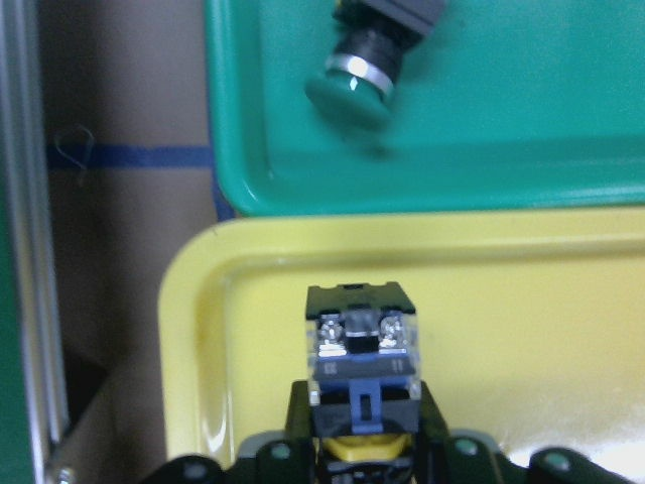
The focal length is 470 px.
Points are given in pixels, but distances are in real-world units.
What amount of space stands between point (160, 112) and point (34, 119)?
0.177 ft

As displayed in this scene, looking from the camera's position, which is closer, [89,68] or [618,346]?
[89,68]

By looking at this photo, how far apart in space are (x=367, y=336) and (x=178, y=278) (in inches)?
3.97

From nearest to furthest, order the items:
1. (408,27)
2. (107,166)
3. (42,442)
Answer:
(42,442)
(408,27)
(107,166)

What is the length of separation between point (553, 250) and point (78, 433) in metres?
0.226

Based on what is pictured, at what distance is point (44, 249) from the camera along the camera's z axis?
0.588 feet

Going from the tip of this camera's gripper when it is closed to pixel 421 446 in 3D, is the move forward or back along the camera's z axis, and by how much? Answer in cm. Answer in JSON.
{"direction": "back", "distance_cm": 3.3}

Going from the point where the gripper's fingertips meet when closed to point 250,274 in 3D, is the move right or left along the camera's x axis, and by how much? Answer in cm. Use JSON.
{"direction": "left", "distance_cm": 4.4}

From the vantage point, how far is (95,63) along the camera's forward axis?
212mm

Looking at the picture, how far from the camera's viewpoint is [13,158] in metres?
0.164

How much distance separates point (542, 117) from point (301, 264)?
0.133 m

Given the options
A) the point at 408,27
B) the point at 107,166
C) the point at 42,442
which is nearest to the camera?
the point at 42,442

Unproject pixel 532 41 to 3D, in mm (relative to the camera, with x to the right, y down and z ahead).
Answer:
(96, -92, 216)

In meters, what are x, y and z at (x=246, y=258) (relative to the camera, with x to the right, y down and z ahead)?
(-0.034, 0.007, 0.205)

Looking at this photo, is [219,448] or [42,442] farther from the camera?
[219,448]

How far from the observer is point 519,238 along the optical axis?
0.716 feet

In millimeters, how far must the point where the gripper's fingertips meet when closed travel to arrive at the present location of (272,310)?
67

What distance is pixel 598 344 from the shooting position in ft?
0.775

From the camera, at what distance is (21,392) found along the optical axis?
0.165m

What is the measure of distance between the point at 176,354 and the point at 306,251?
6.9cm

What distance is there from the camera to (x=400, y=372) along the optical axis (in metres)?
0.126

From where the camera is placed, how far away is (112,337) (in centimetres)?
22.3

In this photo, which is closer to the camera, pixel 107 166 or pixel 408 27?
pixel 408 27

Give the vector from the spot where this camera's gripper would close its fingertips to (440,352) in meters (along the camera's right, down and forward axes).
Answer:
(0.044, -0.005, 0.064)

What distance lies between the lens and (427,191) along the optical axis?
0.688 feet

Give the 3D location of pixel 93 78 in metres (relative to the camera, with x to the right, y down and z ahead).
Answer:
(-0.106, -0.075, 0.214)
